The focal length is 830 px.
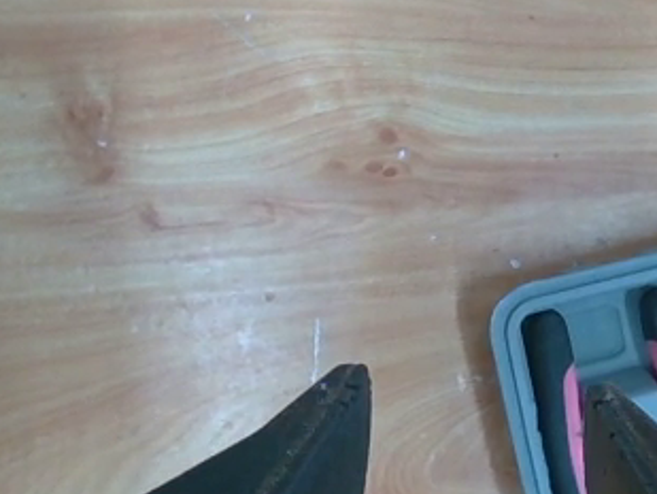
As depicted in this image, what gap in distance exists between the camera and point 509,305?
24.6cm

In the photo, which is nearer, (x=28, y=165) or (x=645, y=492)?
(x=645, y=492)

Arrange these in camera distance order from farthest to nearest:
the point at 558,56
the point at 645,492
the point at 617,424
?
the point at 558,56 → the point at 617,424 → the point at 645,492

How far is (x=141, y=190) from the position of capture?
27.4cm

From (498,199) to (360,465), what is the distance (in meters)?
0.149

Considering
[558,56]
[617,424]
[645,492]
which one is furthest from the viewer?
[558,56]

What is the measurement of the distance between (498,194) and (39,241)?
5.68 inches

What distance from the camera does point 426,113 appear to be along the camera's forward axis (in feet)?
0.882

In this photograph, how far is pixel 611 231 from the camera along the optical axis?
267 mm

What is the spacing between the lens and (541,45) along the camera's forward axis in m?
0.267

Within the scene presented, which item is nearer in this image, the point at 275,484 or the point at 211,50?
the point at 275,484

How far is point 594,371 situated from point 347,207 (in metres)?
0.096

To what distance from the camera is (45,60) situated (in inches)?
10.77

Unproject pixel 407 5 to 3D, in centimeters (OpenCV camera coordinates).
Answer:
(2.6, -7.7, 26.8)

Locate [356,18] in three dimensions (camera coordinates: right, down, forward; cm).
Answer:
(1.0, -7.2, 26.9)

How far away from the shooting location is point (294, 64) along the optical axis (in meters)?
0.270

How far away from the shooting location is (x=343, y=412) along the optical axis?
122 mm

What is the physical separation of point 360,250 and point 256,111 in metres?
0.054

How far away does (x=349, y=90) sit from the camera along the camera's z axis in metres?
0.270

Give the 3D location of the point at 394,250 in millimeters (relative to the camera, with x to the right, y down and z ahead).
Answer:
(22, 1, 271)

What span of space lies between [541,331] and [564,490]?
51mm

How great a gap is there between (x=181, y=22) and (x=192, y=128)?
0.033 m

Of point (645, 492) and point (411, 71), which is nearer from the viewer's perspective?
point (645, 492)
